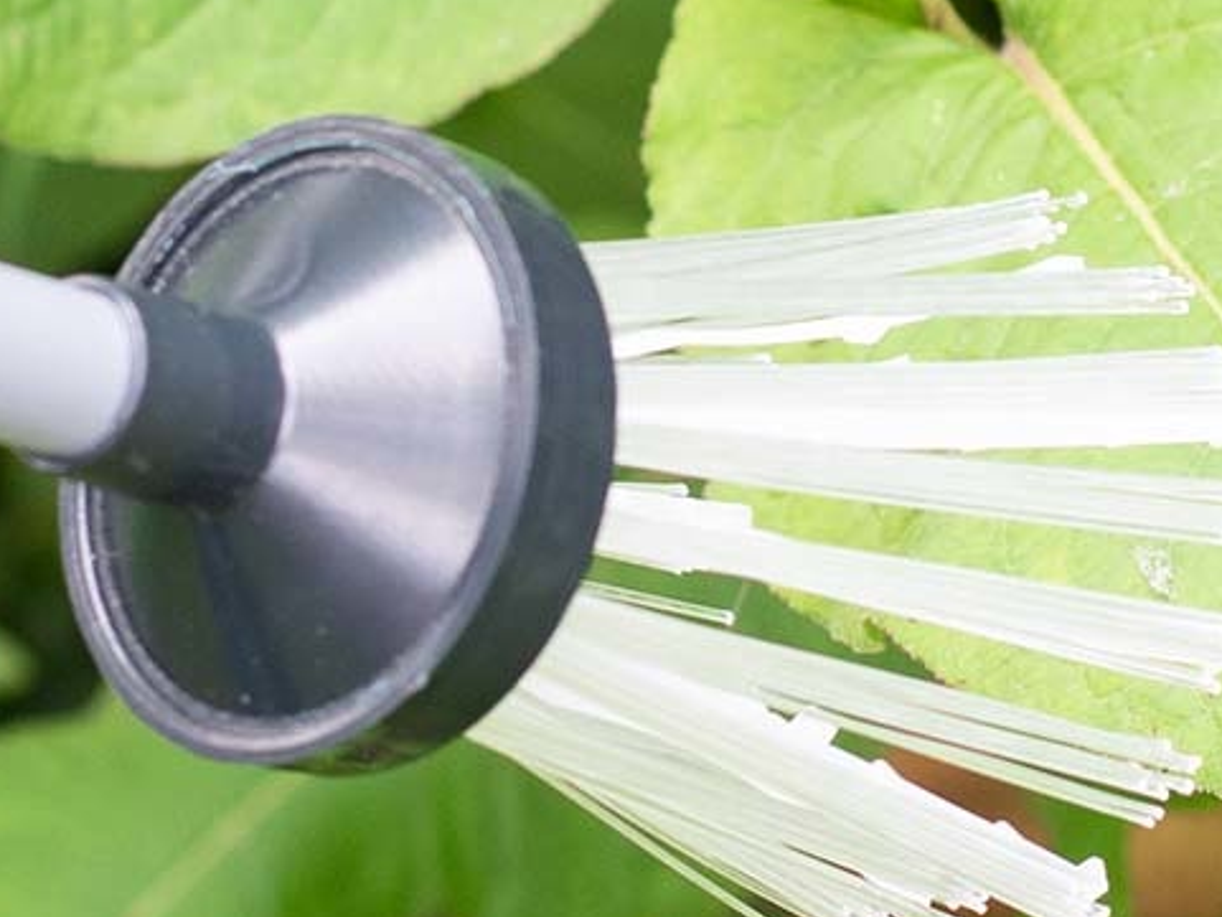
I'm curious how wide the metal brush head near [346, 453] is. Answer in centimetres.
4 centimetres
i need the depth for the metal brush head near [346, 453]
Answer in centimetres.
27 centimetres
